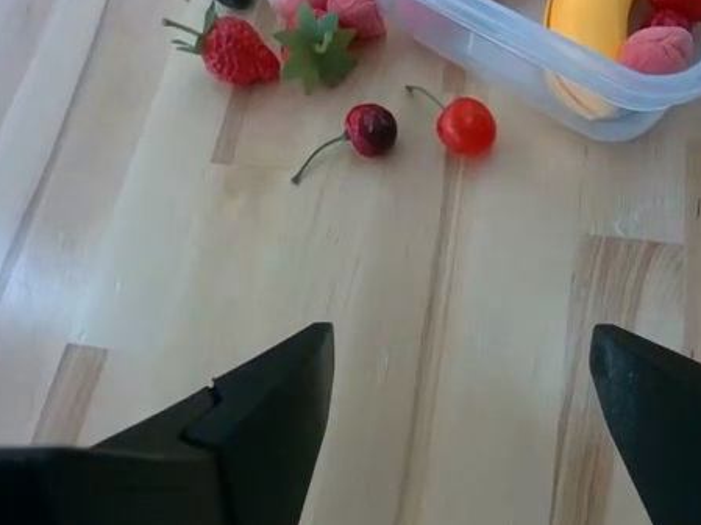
1. If the red cherry at (467, 125) were packed so it is in the same image column as the strawberry at (238, 57), would that mean pushing it left?
yes
2. A puck slides from the red cherry at (467, 125) horizontally toward the right border of the image. Will it go over the image's central vertical line?
no
3. Which way should the strawberry at (238, 57) slide to reach the farther side edge of the photo, right or left?
right
